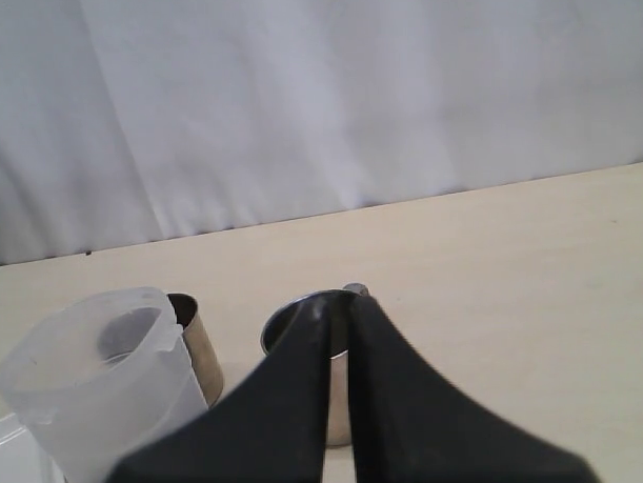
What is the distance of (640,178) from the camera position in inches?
25.36

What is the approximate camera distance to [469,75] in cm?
63.6

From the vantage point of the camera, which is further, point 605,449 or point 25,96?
point 25,96

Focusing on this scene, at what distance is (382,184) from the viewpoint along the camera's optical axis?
0.73m

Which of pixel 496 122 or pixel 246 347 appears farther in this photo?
pixel 496 122

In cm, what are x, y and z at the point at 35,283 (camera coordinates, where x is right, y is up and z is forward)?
(-42.0, -6.1, 77.4)

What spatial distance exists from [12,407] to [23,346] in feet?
0.12

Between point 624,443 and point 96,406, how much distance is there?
1.036 feet

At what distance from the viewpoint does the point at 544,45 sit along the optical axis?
61.0cm

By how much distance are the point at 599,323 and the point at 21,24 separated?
2.411 feet

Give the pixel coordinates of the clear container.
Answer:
(93,389)

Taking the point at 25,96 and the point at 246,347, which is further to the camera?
the point at 25,96

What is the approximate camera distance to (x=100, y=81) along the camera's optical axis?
684 mm

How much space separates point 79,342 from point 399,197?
1.713 feet

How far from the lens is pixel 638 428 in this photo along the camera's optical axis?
1.137 feet

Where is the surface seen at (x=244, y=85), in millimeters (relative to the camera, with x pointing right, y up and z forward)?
(-100, 203, 668)

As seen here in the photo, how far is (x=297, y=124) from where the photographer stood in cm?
69.0

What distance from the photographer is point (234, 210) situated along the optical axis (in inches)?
30.27
